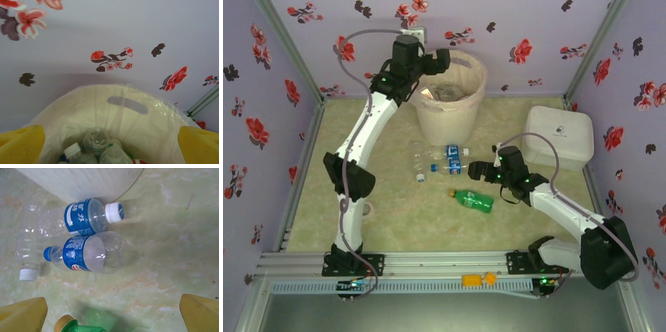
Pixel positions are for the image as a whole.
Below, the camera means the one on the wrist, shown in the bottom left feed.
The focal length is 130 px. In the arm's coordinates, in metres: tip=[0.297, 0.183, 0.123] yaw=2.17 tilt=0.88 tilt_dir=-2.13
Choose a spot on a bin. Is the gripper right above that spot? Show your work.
Bin: at (78, 181)
Going straight down, the gripper lands at: (148, 299)
Error right in the image ≈ -0.064 m
Error up in the image ≈ 0.167 m
Image right, in the arm's axes = (cos(yaw), sin(yaw)) = (cos(2.17), sin(2.17)) = (-0.564, 0.826)
Image up, in the arm's axes = (-sin(yaw), cos(yaw)) = (-0.826, -0.564)
Move = error right × image right + error up × image up = -0.064 × (-0.564, 0.826) + 0.167 × (-0.826, -0.564) = (-0.102, -0.147) m
Target = tip + move = (0.297, 0.183) + (-0.102, -0.147) = (0.195, 0.036) m
Distance to move = √((-0.102)² + (-0.147)²) = 0.179 m
Lined up (within 0.02 m)? 0.179 ≥ 0.02, so no
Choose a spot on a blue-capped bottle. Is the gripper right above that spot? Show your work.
Blue-capped bottle: at (90, 253)
Going straight down, the gripper lands at: (148, 299)
Error right in the image ≈ -0.055 m
Error up in the image ≈ 0.059 m
Image right, in the arm's axes = (cos(yaw), sin(yaw)) = (cos(2.17), sin(2.17)) = (-0.564, 0.826)
Image up, in the arm's axes = (-sin(yaw), cos(yaw)) = (-0.826, -0.564)
Move = error right × image right + error up × image up = -0.055 × (-0.564, 0.826) + 0.059 × (-0.826, -0.564) = (-0.018, -0.079) m
Target = tip + move = (0.297, 0.183) + (-0.018, -0.079) = (0.279, 0.104) m
Distance to move = √((-0.018)² + (-0.079)²) = 0.081 m
Lined up (within 0.02 m)? 0.081 ≥ 0.02, so no
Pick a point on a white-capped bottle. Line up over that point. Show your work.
White-capped bottle: at (85, 216)
Going straight down, the gripper lands at: (148, 299)
Error right in the image ≈ -0.063 m
Error up in the image ≈ 0.118 m
Image right, in the arm's axes = (cos(yaw), sin(yaw)) = (cos(2.17), sin(2.17)) = (-0.564, 0.826)
Image up, in the arm's axes = (-sin(yaw), cos(yaw)) = (-0.826, -0.564)
Move = error right × image right + error up × image up = -0.063 × (-0.564, 0.826) + 0.118 × (-0.826, -0.564) = (-0.062, -0.119) m
Target = tip + move = (0.297, 0.183) + (-0.062, -0.119) = (0.235, 0.064) m
Distance to move = √((-0.062)² + (-0.119)²) = 0.134 m
Lined up before the move (within 0.02 m)? 0.134 ≥ 0.02, so no
